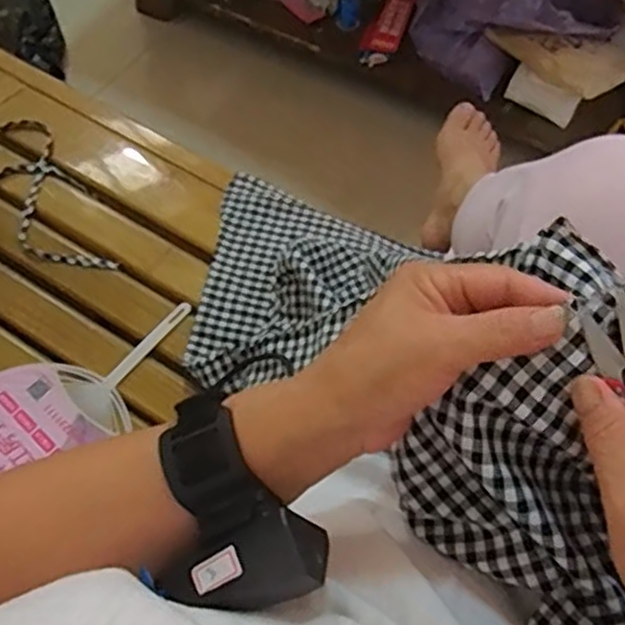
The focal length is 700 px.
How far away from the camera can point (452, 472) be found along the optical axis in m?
0.349

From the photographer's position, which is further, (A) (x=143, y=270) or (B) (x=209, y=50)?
(B) (x=209, y=50)

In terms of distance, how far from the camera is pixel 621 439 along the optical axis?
264 millimetres

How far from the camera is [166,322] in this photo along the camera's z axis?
2.190ft

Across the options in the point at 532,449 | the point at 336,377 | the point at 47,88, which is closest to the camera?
the point at 336,377

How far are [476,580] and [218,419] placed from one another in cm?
15.3

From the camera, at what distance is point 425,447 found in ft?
1.102

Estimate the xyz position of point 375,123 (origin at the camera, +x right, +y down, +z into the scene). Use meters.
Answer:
(0.099, -0.291, 1.091)

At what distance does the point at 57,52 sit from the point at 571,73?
0.866 metres

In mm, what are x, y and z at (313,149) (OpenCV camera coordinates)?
(3, -260, 1132)

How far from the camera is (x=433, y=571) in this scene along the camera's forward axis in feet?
1.108

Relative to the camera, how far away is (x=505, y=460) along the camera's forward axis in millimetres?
313

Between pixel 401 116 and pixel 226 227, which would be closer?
pixel 226 227

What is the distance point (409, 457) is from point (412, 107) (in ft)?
2.802

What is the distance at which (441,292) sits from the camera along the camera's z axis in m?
0.301

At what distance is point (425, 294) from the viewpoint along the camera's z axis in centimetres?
30.0

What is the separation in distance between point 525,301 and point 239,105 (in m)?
0.980

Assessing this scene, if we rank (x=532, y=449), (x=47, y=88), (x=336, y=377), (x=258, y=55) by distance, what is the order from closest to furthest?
(x=336, y=377)
(x=532, y=449)
(x=47, y=88)
(x=258, y=55)

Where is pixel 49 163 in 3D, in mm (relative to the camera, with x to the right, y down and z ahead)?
(-276, -157, 764)

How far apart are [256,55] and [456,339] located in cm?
101.1

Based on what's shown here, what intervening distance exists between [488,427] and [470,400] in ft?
0.059

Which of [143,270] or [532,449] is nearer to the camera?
[532,449]

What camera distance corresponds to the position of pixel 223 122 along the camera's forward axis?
1.194 metres
